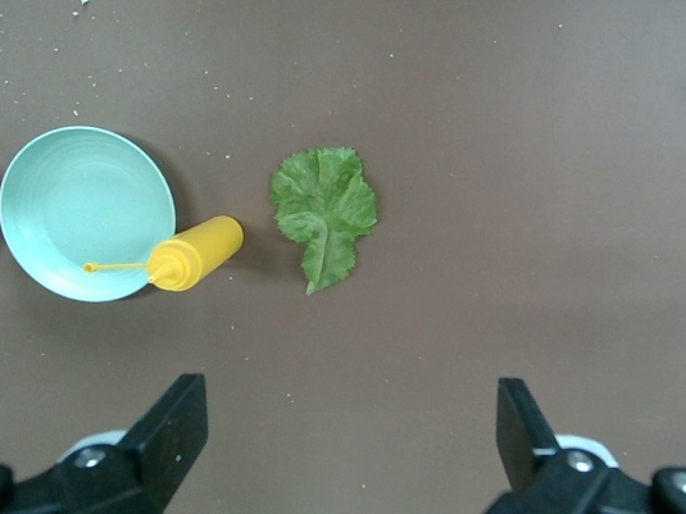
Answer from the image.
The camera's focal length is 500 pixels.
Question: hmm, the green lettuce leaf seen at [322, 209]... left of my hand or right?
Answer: Left.

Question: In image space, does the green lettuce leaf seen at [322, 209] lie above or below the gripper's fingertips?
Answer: Above.

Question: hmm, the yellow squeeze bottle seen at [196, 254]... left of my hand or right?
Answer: Left.

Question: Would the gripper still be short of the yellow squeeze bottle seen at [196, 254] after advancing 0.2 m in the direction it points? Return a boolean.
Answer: True

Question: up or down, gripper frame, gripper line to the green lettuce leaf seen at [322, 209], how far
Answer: 0.013 m up.

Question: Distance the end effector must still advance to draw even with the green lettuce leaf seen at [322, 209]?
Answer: 0.400 m.

